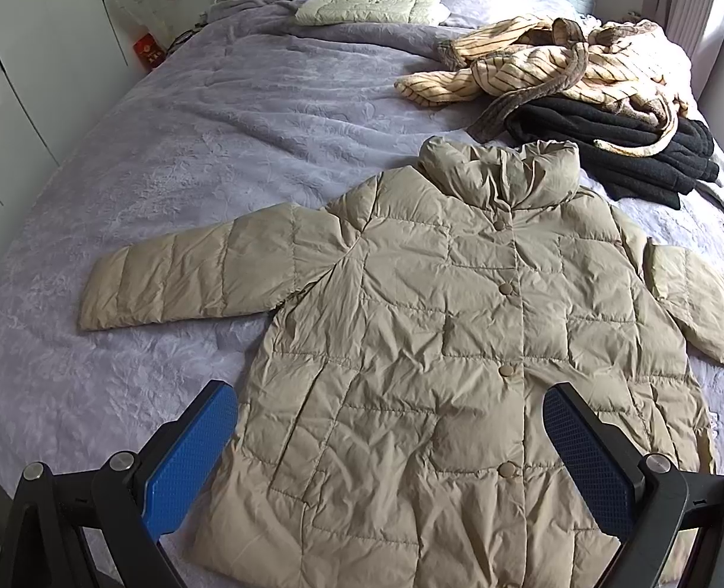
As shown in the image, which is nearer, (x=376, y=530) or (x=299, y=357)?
(x=376, y=530)

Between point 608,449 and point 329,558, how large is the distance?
0.307 meters

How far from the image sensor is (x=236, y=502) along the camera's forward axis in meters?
0.310

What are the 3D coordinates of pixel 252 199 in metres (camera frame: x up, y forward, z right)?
(0.136, 0.507, -0.161)

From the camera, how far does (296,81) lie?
2.157ft

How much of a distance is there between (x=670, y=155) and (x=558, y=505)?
0.587m

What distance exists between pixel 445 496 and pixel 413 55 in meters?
0.826

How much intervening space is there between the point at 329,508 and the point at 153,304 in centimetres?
32.1

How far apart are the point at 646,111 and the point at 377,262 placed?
0.547 m

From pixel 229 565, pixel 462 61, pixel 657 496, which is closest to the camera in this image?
pixel 657 496

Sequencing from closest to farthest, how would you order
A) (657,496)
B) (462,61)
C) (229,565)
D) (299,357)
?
(657,496)
(229,565)
(299,357)
(462,61)

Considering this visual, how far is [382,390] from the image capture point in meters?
0.360

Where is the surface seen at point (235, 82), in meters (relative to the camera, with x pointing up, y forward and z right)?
(0.467, 0.686, -0.292)

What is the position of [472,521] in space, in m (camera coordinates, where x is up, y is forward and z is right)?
(-0.208, 0.276, 0.097)

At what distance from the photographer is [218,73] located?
71.4 cm

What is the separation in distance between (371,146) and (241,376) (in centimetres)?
40.0

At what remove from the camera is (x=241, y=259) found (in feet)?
1.354

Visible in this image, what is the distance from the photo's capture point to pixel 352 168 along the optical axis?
1.771 ft

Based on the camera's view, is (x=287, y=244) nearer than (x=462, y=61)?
Yes

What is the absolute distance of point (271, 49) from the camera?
2.470 feet

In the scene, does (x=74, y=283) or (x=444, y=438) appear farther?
(x=74, y=283)

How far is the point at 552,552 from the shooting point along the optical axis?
241 mm

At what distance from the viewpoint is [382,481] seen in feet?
1.038
